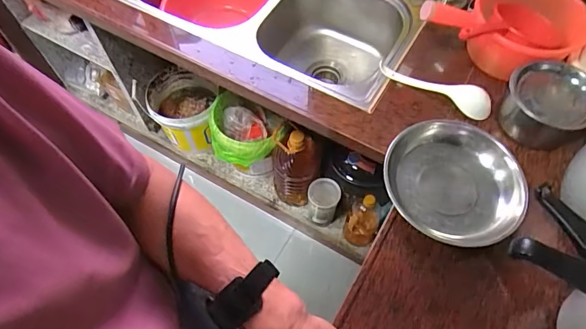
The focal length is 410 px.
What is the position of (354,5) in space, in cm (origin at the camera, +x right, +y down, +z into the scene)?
(16.0, -41.7, 105.9)

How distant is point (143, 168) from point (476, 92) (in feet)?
2.109

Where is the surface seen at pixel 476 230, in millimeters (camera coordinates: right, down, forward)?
(299, 107, 660)

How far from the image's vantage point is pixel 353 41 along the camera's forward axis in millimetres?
1114

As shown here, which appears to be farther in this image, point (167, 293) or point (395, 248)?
point (395, 248)

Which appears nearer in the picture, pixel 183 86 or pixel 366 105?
pixel 366 105

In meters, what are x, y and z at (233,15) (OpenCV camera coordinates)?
(-0.178, -0.446, 1.210)

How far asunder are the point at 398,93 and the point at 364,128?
12.2 cm

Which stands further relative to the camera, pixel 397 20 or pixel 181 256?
pixel 397 20

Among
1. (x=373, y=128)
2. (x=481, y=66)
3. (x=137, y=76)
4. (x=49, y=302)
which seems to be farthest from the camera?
(x=137, y=76)

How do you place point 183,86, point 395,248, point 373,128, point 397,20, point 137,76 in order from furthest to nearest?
point 183,86 > point 137,76 > point 397,20 > point 373,128 > point 395,248

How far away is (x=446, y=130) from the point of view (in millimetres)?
722

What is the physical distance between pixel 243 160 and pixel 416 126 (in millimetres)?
718

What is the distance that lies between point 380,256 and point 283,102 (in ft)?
1.121

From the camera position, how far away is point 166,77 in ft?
4.662

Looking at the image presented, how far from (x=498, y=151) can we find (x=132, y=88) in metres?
1.104

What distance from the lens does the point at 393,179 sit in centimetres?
72.3

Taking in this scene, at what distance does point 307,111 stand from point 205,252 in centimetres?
45.0

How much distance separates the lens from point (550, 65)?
75.5 centimetres

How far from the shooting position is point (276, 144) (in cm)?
124.5

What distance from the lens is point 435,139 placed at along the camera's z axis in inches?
28.76

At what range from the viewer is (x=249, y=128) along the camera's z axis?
136.1 centimetres

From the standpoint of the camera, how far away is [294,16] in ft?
3.668
